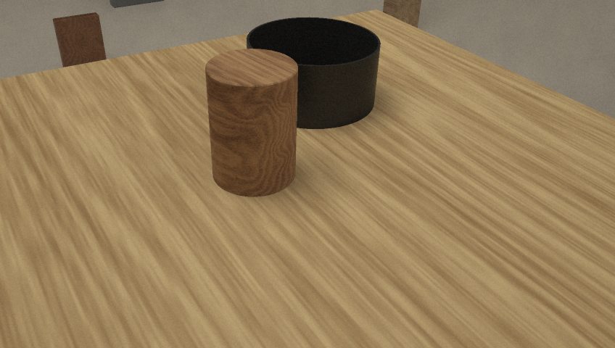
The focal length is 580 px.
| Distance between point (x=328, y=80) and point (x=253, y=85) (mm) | 119 mm |
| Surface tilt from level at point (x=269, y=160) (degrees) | 90° |
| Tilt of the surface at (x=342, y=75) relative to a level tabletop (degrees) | 90° |
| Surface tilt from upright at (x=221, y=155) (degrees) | 0° |
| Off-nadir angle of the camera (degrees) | 56° |
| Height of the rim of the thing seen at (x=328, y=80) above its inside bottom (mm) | 53 mm |
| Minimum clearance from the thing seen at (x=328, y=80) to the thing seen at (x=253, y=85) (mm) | 45 mm |
